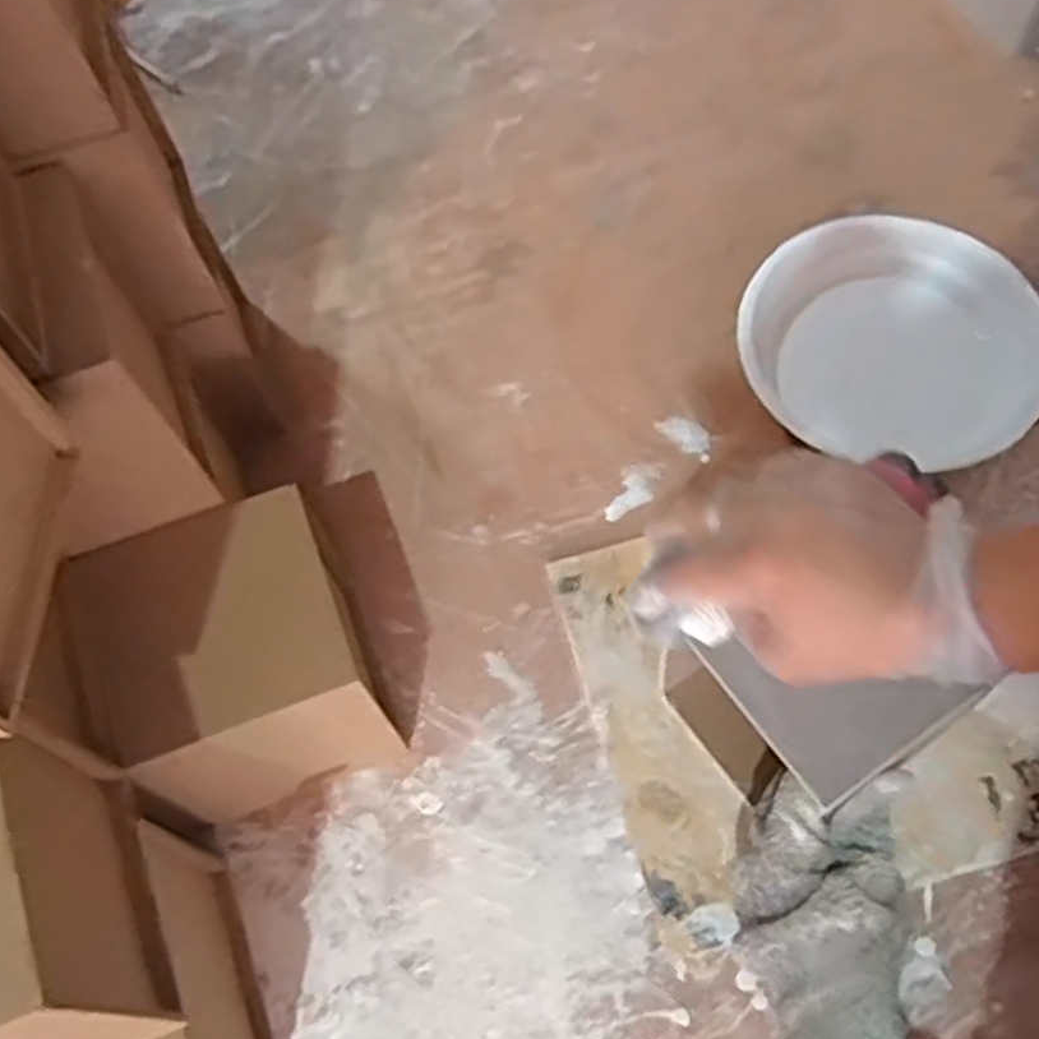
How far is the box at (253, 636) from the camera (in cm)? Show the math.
Edge pixels: (164, 526), (272, 807)
Physical span ≈ 15.1 cm
Span in pixels = √((272 − 164)² + (807 − 526)²) = 301 px
Focal length ≈ 990 px
Depth = focal length × physical span / span in pixels = 990 × 15.1 / 301 = 49.7 cm
